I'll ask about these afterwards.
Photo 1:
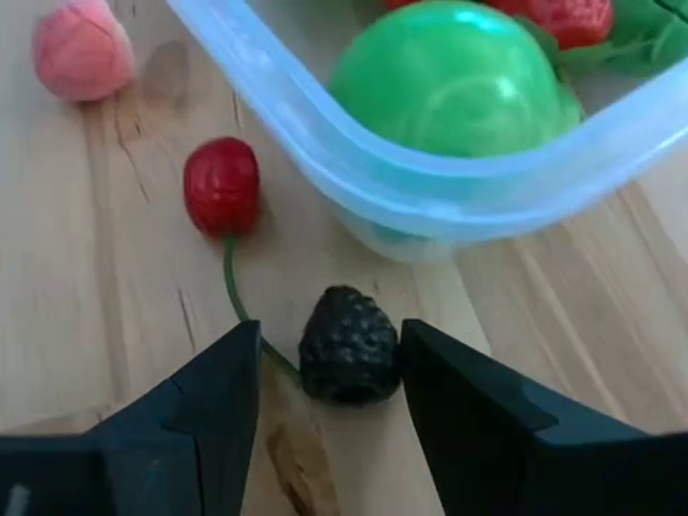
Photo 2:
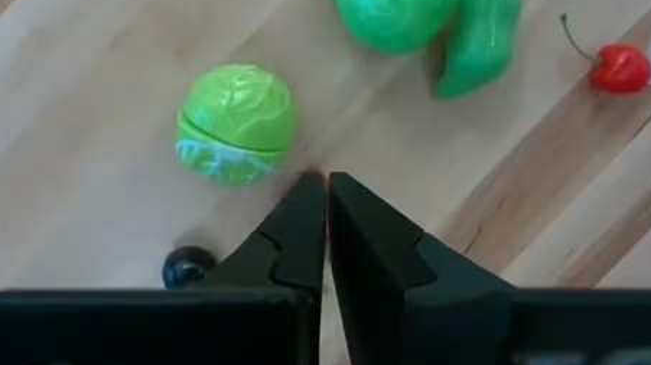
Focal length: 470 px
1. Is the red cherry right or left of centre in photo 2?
right
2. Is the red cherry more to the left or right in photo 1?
left
